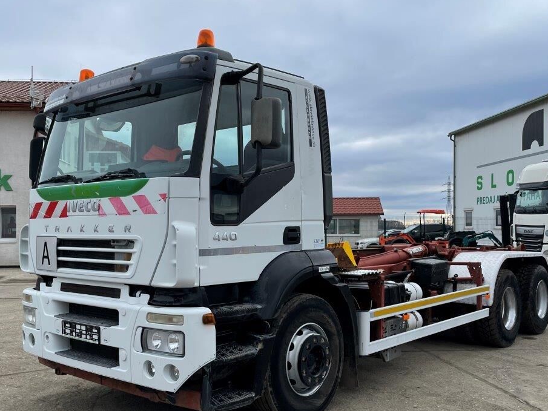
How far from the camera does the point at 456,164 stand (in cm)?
3355

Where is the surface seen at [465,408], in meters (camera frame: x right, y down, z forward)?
(1.60, 1.70, 4.64)

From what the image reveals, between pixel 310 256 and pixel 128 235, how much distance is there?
1.51 meters

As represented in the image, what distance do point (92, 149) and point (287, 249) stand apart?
1.69m

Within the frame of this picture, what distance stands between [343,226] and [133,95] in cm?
3011

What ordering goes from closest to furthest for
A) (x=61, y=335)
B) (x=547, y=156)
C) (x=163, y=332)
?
(x=163, y=332) → (x=61, y=335) → (x=547, y=156)

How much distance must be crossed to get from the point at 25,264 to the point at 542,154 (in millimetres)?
24580

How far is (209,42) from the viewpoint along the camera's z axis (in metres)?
3.99

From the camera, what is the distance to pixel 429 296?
6.35 metres

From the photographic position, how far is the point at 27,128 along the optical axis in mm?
19016

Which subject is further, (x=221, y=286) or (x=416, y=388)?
(x=416, y=388)

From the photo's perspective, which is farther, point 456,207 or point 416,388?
point 456,207

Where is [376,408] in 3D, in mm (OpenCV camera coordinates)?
(862, 1712, 4657)

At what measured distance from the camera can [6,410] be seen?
14.8 ft

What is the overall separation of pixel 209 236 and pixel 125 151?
922mm

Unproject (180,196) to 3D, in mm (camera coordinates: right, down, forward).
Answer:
(-600, -58, 3529)

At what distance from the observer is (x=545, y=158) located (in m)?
24.5

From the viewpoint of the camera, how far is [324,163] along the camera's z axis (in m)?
4.78

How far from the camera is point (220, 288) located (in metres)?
3.84

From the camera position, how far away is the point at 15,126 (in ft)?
62.2

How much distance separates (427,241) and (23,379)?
5.13m

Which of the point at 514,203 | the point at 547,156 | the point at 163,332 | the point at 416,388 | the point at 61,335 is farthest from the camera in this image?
the point at 547,156

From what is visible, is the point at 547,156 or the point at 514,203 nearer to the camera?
the point at 514,203
